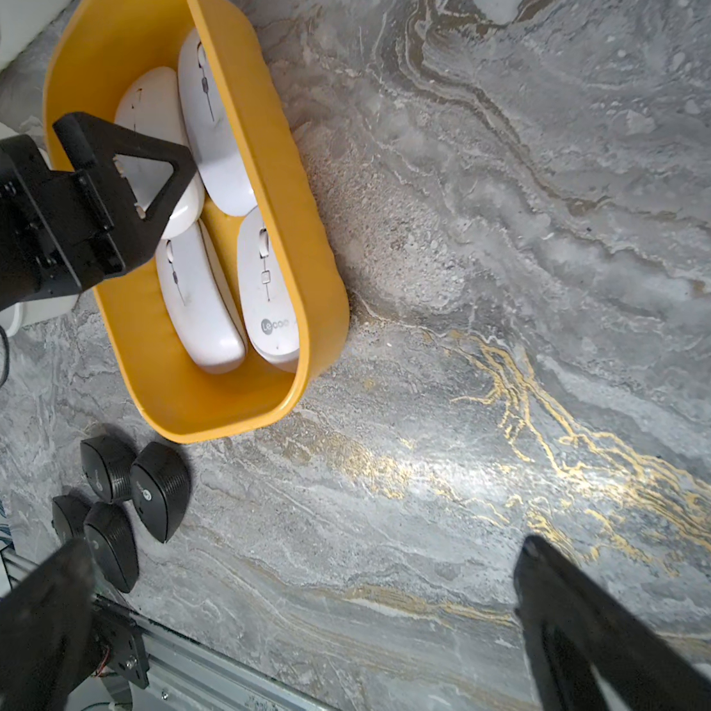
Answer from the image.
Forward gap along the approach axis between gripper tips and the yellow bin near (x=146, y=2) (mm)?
Something like 249 mm.
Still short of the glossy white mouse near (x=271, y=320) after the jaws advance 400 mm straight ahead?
no
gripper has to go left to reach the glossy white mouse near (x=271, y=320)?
yes
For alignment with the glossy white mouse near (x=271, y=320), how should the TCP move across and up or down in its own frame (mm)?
The gripper should go 25 mm left and 23 mm down.
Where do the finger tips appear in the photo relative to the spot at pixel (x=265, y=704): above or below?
The finger tips appear above the spot at pixel (x=265, y=704) in the photo.
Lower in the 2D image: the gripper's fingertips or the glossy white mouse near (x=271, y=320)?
The gripper's fingertips are lower in the 2D image.
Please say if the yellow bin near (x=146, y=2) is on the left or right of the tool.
It's left for the yellow bin near (x=146, y=2).
